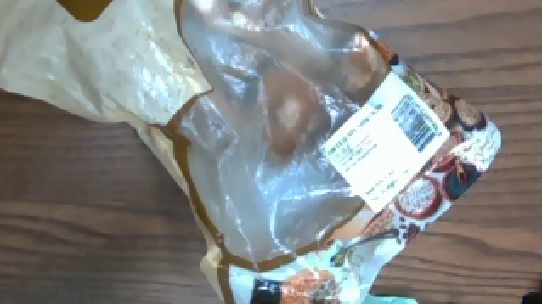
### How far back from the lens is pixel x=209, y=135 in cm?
Around 21.3cm.

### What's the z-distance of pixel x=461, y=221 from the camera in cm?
Around 29.0cm.

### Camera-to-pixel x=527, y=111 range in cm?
Around 29.1cm.

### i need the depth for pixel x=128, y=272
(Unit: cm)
Around 25.5cm.

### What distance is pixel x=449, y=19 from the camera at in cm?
Around 27.4cm.

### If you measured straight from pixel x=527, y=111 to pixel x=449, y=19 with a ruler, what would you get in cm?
Around 6.5cm.

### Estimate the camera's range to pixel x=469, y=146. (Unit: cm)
Around 25.3cm.

